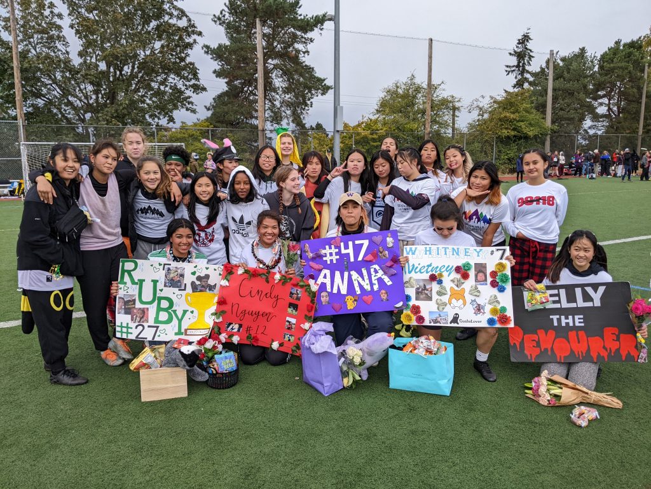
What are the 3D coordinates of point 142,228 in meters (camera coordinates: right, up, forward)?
(-1.74, 0.15, 4.15)

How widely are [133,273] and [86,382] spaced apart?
0.98 m

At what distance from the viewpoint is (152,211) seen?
13.5ft

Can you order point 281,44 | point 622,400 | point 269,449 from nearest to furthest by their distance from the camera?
point 269,449 < point 622,400 < point 281,44

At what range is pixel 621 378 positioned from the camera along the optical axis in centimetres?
367

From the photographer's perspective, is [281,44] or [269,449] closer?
[269,449]

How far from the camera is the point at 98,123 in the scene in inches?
993

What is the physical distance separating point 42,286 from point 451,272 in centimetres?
336

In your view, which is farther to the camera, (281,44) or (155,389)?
(281,44)

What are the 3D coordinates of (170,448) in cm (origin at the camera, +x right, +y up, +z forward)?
(-100, -131, 281)

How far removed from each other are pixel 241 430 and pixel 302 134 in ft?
69.9

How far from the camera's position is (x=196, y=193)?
430cm

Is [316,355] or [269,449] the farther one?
[316,355]

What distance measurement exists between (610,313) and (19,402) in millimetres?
4759

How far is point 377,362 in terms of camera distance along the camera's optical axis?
12.6 feet

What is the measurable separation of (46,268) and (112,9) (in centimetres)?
2779

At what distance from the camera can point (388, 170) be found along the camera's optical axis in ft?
15.3

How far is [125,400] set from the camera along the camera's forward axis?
3.40 m

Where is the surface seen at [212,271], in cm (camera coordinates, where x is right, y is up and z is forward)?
(-105, -25, 404)

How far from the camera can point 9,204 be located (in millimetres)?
15836

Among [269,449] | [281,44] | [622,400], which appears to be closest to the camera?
[269,449]

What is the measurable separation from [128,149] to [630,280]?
6716mm

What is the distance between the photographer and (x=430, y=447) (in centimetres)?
280
